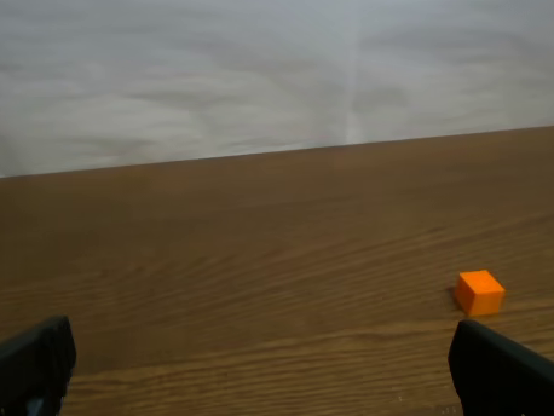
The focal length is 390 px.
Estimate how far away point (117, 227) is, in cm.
46.6
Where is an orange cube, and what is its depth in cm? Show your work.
Position in the image: (480, 290)
Edge pixels: (479, 270), (479, 316)
Span in pixels = 316 - 270 = 46 px
Physical span: about 3.8 cm
Distance = focal length * physical span / span in pixels = 390 * 3.8 / 46 = 32.2 cm
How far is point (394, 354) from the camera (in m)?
0.297
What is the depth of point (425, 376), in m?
0.280
